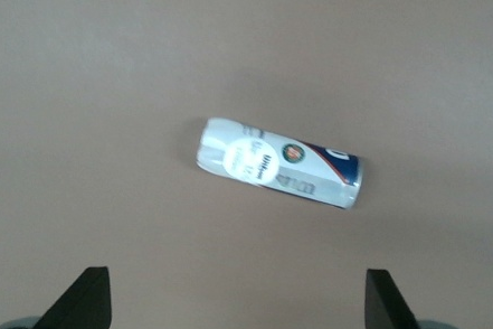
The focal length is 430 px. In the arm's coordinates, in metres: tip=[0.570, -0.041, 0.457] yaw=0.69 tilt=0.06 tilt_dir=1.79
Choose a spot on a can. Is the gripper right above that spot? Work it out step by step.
Can: pixel (247, 153)
Spot straight below the gripper: (249, 168)
Error right in the image ~ -0.002 m
Error up in the image ~ 0.020 m
Image right, in the arm's axes = (cos(yaw), sin(yaw)) = (cos(0.69), sin(0.69)) = (0.771, 0.637)
Image up, in the arm's axes = (-sin(yaw), cos(yaw)) = (-0.637, 0.771)
Move = error right * image right + error up * image up = -0.002 * (0.771, 0.637) + 0.020 * (-0.637, 0.771) = (-0.014, 0.014) m
New position = tip + move = (0.570, -0.041) + (-0.014, 0.014) = (0.556, -0.027) m
Length of the move = sqrt((-0.014)**2 + 0.014**2) = 0.01980 m
Lined up (within 0.02 m)? 0.01980 < 0.02, so yes
